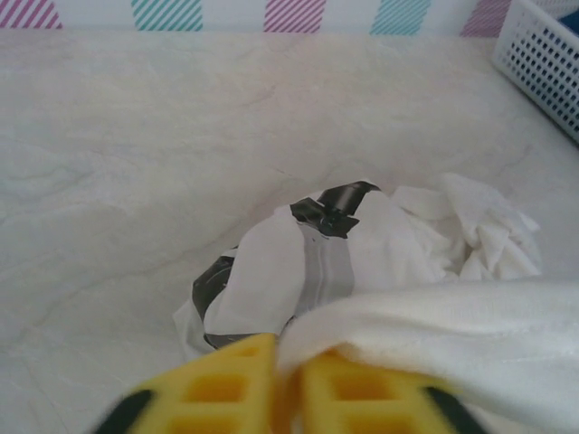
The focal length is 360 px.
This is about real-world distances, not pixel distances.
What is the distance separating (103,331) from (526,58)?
61.7 cm

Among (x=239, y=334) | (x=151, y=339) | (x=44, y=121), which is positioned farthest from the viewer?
(x=44, y=121)

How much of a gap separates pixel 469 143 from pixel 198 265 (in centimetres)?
37.0

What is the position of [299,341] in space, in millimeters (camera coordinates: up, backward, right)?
(-26, -74, 3)

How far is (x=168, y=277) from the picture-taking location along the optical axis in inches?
11.92

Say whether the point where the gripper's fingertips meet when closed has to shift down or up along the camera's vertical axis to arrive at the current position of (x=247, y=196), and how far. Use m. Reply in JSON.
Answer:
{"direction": "up", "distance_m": 0.057}

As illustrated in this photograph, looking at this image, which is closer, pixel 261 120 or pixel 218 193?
pixel 218 193

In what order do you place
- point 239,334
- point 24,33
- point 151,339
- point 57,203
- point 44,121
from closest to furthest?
point 239,334, point 151,339, point 57,203, point 44,121, point 24,33

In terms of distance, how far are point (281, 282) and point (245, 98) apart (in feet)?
0.89

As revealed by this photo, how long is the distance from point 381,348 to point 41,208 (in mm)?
346

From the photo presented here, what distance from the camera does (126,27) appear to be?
1.525 ft

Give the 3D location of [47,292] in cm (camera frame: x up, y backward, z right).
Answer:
(-5.9, -28.0, -18.9)

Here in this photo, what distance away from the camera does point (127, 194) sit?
1.109 feet

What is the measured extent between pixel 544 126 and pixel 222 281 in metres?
0.52

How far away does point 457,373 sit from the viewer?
0.214 ft

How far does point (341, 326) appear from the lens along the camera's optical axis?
0.07 metres

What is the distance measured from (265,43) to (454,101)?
0.28m

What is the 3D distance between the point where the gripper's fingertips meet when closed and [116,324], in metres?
0.23

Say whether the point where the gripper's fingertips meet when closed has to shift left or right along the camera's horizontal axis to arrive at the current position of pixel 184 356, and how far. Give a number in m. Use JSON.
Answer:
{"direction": "left", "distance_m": 0.078}

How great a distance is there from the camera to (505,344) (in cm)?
6.7

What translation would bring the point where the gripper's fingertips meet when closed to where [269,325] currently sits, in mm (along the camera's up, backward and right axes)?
(-34, -134, -10)

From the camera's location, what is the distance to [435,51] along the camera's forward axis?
557mm

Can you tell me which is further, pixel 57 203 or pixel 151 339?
pixel 57 203

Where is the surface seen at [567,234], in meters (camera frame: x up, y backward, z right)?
(-0.019, -0.400, 0.322)

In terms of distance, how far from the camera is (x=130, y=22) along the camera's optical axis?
461mm

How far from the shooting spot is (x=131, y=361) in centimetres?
26.5

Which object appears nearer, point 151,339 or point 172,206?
point 151,339
